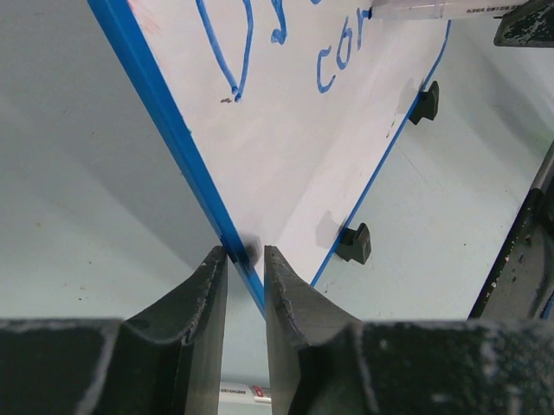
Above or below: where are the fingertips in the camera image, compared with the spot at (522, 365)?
above
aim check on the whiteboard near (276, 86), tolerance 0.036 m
nope
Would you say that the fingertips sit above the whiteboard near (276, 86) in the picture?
nope
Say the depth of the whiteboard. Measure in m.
0.124 m
